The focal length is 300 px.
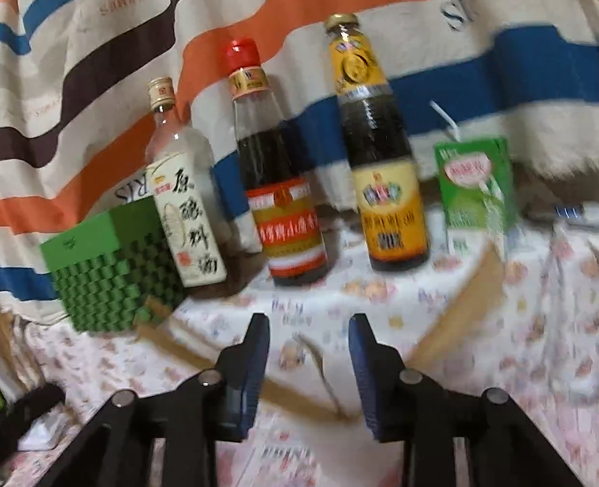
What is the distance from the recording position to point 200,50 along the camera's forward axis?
258mm

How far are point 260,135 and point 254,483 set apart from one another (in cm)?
33.2

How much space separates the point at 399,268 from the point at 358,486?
0.201 m

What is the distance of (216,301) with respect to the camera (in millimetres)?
302

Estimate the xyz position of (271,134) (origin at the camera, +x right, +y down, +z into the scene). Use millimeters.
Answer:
(-26, -102, 261)

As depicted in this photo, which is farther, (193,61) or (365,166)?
(193,61)

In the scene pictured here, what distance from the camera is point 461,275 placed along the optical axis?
0.746 feet

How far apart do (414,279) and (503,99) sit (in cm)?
19.6

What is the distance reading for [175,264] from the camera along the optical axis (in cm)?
33.2

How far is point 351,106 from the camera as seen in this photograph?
0.227 m

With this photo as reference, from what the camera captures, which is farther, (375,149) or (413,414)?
(375,149)

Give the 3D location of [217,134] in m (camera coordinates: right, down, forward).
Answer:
(-0.086, -0.115, 0.287)

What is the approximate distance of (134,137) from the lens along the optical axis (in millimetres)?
342

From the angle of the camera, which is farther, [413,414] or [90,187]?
[90,187]

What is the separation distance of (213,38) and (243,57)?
6.1cm

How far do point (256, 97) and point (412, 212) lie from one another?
0.178 metres

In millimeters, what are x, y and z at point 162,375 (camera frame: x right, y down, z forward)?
(-178, 170, 324)

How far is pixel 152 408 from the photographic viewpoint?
0.215 ft

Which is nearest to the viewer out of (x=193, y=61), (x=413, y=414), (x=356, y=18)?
(x=413, y=414)

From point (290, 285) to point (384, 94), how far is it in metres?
0.198

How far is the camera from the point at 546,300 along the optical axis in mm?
214

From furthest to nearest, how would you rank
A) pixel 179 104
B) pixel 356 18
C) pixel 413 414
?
pixel 179 104, pixel 356 18, pixel 413 414

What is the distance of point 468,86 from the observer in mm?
228
